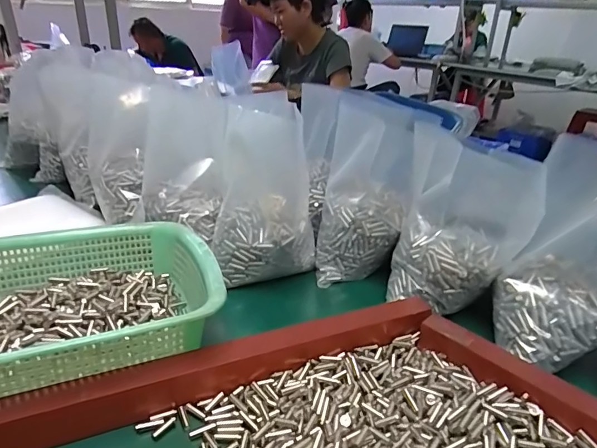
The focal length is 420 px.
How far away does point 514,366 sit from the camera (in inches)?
14.83

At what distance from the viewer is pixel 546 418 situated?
0.345 meters

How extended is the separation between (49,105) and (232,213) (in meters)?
0.532

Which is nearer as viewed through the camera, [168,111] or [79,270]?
[79,270]

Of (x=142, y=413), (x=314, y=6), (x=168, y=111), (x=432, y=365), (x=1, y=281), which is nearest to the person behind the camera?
(x=142, y=413)

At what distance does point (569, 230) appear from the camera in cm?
38.8

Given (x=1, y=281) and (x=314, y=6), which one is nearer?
(x=1, y=281)

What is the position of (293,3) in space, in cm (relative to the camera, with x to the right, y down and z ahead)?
(-1.8, -72.9, 138.0)

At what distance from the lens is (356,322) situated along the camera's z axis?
414mm

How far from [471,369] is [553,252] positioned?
170 millimetres

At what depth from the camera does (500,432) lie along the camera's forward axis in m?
0.337

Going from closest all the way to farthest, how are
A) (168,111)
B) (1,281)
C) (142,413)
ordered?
(142,413), (1,281), (168,111)

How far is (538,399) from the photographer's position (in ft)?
1.157

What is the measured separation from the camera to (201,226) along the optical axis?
547 mm

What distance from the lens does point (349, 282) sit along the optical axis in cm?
55.5

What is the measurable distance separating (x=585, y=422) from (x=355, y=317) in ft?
0.663

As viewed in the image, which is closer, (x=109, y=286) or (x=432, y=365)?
(x=432, y=365)

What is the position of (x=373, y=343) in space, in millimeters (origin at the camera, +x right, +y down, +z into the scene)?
(77, 123, 430)

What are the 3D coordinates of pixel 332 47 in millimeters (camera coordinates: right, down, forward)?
(115, -593, 1398)

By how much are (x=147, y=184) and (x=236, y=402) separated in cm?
39.5

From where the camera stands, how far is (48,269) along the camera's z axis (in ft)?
1.535

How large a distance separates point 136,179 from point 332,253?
0.316 metres

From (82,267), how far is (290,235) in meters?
0.246
